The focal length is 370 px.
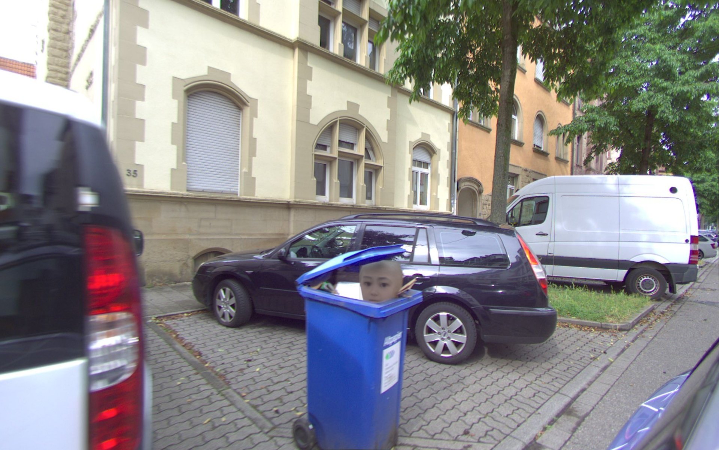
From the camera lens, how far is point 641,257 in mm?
7924

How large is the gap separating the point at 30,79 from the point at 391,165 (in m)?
10.5

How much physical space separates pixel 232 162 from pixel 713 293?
1179 centimetres

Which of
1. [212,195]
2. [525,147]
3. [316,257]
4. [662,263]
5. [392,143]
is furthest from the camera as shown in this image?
[525,147]

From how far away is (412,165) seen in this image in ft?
41.6

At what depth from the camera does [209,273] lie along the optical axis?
193 inches

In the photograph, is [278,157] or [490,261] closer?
[490,261]

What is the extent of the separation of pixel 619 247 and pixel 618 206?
2.82ft

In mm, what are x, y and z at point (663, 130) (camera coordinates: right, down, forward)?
(15645, -4380, 18859)

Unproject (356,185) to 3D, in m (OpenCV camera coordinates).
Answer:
(0.04, -0.95, 10.55)

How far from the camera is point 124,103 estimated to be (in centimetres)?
107

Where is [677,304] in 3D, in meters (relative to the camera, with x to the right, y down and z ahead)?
(6.57, 1.63, 7.55)

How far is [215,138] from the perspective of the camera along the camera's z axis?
7.95 meters

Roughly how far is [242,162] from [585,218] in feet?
25.3

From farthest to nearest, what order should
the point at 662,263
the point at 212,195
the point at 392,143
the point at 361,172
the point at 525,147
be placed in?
the point at 525,147
the point at 392,143
the point at 361,172
the point at 662,263
the point at 212,195

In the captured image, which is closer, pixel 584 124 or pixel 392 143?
pixel 392 143

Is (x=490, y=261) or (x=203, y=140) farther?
(x=203, y=140)

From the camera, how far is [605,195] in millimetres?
8266

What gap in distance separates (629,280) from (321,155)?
7562 mm

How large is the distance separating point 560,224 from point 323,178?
227 inches

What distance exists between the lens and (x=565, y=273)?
8.39 meters

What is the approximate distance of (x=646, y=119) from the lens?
59.2 feet

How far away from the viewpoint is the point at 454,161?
13.7 metres
